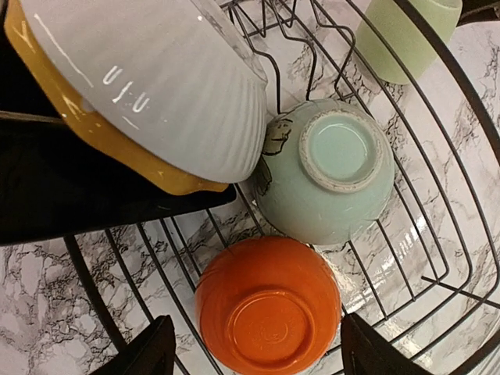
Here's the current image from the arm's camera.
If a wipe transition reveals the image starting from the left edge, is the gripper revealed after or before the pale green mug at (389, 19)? before
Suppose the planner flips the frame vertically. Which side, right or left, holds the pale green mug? right
